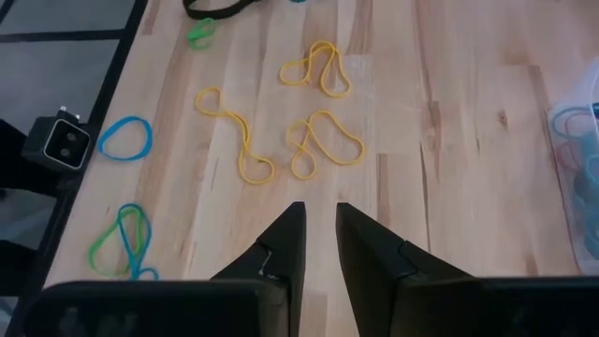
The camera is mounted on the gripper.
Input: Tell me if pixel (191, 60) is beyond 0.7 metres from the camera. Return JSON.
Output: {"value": false}
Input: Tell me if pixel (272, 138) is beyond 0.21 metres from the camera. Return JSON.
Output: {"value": true}
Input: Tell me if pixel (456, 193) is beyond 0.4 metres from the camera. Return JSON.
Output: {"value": false}
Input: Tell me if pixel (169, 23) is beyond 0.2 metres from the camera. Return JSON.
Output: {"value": true}
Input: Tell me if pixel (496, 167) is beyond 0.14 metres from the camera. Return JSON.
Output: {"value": true}
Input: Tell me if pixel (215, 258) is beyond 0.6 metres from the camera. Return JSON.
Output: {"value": false}
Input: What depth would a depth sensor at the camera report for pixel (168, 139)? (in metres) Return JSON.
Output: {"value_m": 0.341}
